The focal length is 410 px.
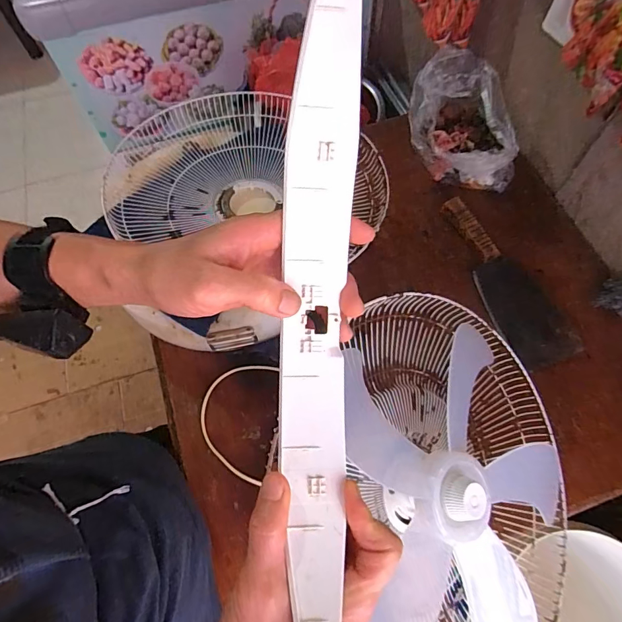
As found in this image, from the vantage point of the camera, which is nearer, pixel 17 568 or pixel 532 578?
pixel 17 568

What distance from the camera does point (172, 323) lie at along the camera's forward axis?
61.7 cm

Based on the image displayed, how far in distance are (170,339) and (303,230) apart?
0.465m

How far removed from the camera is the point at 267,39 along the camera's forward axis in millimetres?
1208

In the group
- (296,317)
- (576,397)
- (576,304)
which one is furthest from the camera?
(576,304)

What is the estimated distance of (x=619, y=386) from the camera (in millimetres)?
627

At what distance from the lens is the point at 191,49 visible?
1.184 m

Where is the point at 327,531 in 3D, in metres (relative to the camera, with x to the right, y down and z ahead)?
(0.011, 0.138, 0.256)

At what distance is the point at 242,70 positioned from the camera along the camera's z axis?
1.261 m

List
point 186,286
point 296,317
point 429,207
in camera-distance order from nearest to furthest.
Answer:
point 186,286
point 296,317
point 429,207

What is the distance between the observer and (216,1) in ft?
3.599

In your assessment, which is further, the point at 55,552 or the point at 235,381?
the point at 235,381

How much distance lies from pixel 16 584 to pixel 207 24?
1.316m

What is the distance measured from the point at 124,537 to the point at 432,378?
38.2 cm

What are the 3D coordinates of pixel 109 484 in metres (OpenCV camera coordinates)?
(-0.202, 0.174, 0.409)

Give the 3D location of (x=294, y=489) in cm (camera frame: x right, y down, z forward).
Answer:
(-1.0, 11.6, 26.5)

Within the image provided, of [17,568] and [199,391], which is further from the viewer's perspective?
[199,391]

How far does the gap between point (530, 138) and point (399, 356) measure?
62.3 cm

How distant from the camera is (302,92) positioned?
0.230 meters

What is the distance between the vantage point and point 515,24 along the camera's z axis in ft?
2.487

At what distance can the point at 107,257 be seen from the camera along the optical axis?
283 mm

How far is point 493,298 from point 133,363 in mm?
1173

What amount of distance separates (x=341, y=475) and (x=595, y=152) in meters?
0.720
